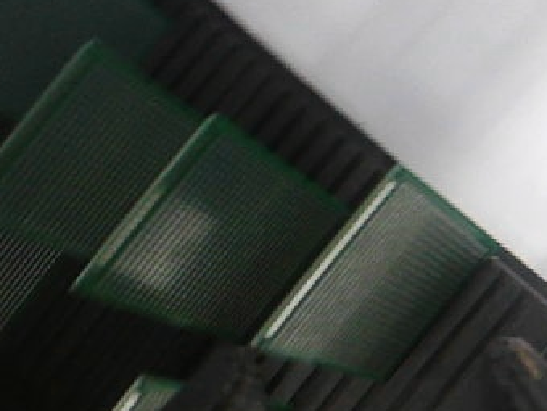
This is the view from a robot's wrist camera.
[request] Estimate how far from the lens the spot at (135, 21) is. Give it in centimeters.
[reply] Around 29.1 centimeters.
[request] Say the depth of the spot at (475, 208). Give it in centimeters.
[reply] It's about 28.9 centimeters away.
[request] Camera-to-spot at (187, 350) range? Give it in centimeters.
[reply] Looks like 28.7 centimeters.
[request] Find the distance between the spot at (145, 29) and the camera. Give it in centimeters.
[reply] I'd estimate 29.4 centimeters.
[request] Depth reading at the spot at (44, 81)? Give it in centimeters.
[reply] The spot at (44, 81) sits about 28.3 centimeters away.
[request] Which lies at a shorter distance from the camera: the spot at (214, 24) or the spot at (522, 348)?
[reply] The nearer one is the spot at (522, 348).
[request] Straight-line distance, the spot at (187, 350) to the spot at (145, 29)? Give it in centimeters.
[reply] Best guess: 11.6 centimeters.
